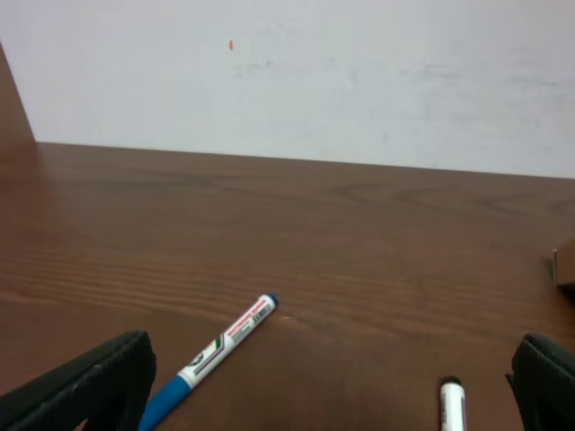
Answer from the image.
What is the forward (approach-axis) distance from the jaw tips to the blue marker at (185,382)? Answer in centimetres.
Roughly 11.5 cm.
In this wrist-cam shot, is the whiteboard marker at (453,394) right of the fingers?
Yes.
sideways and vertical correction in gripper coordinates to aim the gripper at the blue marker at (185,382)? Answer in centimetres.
9.8 cm left; 14.5 cm down.
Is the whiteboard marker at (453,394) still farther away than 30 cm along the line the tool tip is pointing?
No.
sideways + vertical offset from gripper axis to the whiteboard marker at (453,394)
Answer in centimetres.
8.2 cm right; 14.6 cm down.
